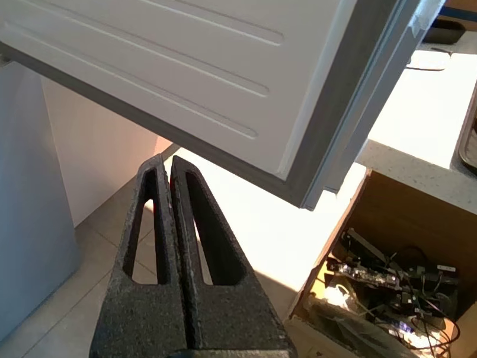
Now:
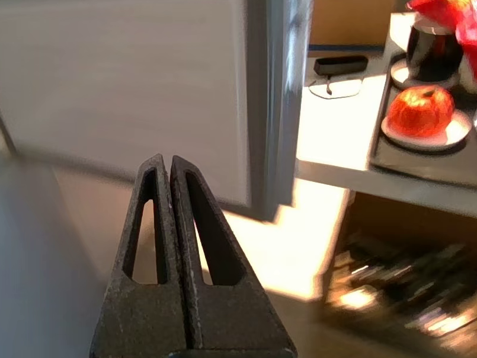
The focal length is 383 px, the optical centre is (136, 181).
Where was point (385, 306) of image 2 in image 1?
[358, 308]
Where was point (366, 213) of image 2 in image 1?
[370, 211]
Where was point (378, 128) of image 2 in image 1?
[474, 118]
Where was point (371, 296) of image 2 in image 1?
[347, 295]
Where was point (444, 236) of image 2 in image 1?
[443, 253]
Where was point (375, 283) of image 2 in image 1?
[354, 285]
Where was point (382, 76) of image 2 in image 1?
out of view
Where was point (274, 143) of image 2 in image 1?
[362, 99]
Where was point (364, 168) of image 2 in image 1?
[446, 164]
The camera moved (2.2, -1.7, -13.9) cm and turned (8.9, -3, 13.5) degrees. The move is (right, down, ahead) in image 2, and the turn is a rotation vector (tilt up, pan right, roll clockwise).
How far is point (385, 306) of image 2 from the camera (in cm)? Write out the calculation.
In image 1: (358, 308)
Lens distortion: small
Corrected for the turn = (358, 308) rotated by (-8.9, 3, -13.5) degrees = (433, 319)
Disparity in x = 433 - 385 = 48 px
Pixels from centre = 433 - 136 = 297 px
Depth = (focal length * move right - pixels from centre * move ahead) / disparity = (383 * 2.2 - 297 * (-13.9)) / 48 = (842.6 - (-4128.3)) / 48 = 4970.9 / 48 = 103.6 cm
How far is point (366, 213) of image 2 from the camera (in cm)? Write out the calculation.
In image 1: (370, 211)
Lens distortion: small
Corrected for the turn = (370, 211) rotated by (-8.9, 3, -13.5) degrees = (409, 212)
Disparity in x = 409 - 366 = 43 px
Pixels from centre = 409 - 136 = 273 px
Depth = (focal length * move right - pixels from centre * move ahead) / disparity = (383 * 2.2 - 273 * (-13.9)) / 43 = (842.6 - (-3794.7)) / 43 = 4637.3 / 43 = 107.8 cm
